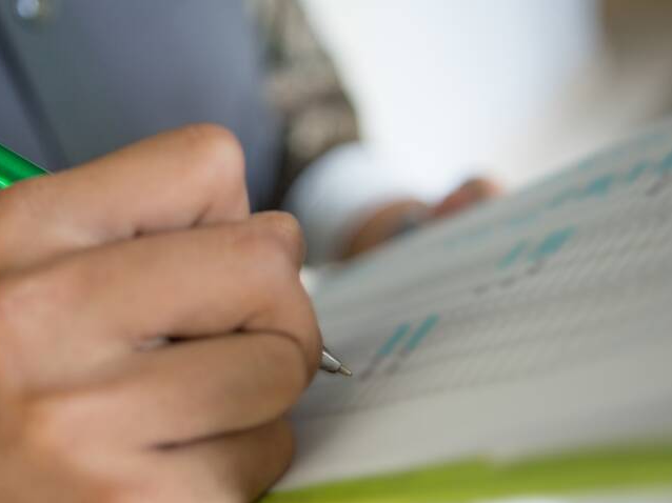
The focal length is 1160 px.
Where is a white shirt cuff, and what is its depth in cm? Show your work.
Location: (341, 197)
Edges: (304, 230), (381, 160)
Span in pixels = √((381 - 304)² + (230 - 160)²) = 104 px
True span ≈ 3.8 cm
Depth = focal length × true span / span in pixels = 1160 × 3.8 / 104 = 42.4 cm
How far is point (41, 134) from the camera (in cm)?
34.1
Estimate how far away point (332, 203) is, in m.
0.41
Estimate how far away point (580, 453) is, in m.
0.16
